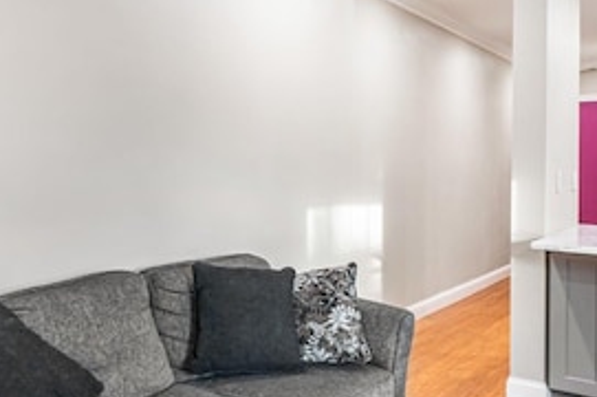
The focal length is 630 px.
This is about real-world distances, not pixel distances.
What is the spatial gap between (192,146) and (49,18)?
36.3 inches

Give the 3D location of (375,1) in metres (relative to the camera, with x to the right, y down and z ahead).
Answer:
(0.56, -1.46, 4.66)

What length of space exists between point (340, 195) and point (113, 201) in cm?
190

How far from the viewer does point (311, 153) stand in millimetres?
3909

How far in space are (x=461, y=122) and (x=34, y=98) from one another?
461 centimetres

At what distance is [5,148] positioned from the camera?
2.23m

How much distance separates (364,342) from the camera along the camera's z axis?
270cm

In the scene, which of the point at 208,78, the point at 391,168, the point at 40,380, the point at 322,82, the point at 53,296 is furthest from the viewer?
the point at 391,168

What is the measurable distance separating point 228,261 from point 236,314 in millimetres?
472

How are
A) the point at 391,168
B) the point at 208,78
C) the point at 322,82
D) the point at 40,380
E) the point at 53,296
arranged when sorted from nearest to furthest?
the point at 40,380 → the point at 53,296 → the point at 208,78 → the point at 322,82 → the point at 391,168

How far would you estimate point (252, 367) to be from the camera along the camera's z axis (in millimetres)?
2527

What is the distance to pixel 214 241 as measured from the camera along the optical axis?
10.5 feet

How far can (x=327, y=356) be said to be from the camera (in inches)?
104

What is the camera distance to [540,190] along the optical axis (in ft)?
11.9

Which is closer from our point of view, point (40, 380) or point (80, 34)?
point (40, 380)

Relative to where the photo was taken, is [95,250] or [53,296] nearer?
[53,296]

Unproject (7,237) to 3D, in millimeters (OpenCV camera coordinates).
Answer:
(-1056, 137, 2243)

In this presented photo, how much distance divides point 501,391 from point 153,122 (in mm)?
2557

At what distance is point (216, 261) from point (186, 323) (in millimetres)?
417

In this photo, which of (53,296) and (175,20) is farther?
(175,20)

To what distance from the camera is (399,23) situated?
5.02m

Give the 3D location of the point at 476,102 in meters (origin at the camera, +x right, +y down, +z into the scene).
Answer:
(1.79, -0.98, 6.51)

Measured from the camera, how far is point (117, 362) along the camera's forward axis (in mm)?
2231
